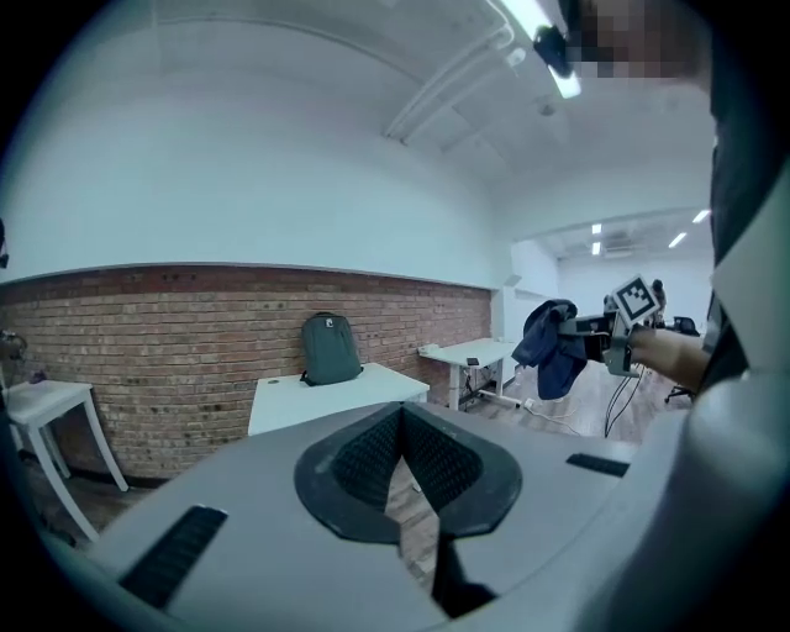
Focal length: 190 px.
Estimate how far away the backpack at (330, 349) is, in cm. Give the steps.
Physical span ~ 28.6 cm
Edges: (304, 349), (356, 349)
Apparent span = 356 - 304 = 52 px
Depth = focal length * physical span / apparent span = 190 * 28.6 / 52 = 104.5 cm
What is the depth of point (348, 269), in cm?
114.2
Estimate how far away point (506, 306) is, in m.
2.325
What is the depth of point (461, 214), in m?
1.826
